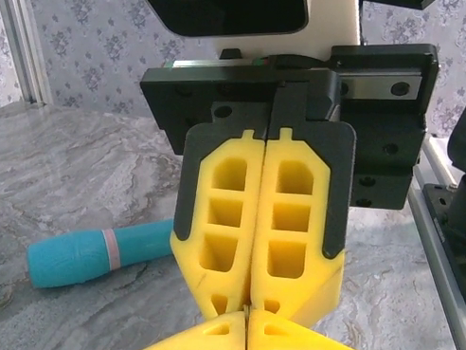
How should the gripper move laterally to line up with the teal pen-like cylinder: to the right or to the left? Left
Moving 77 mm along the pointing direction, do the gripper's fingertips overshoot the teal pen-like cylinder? No
